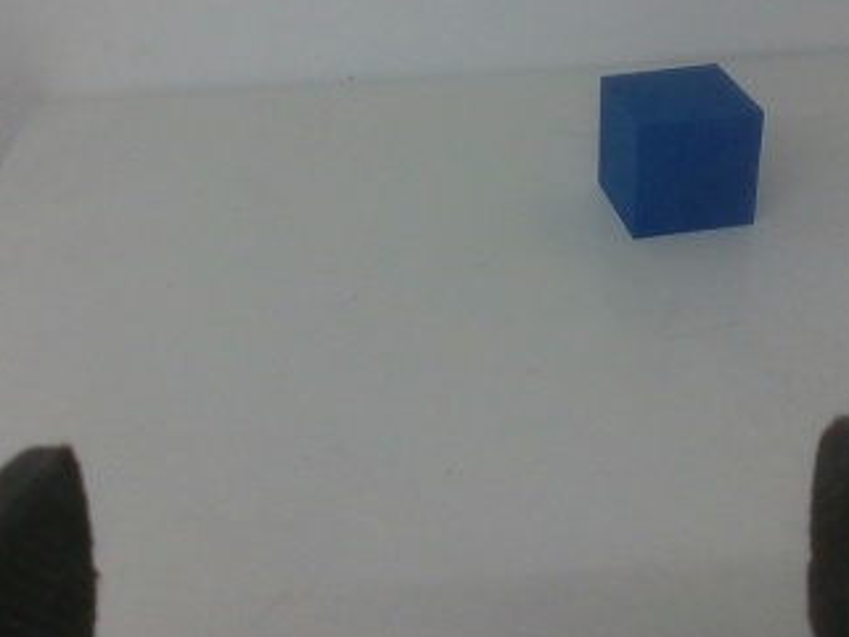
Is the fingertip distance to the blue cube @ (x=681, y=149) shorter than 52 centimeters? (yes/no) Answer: Yes
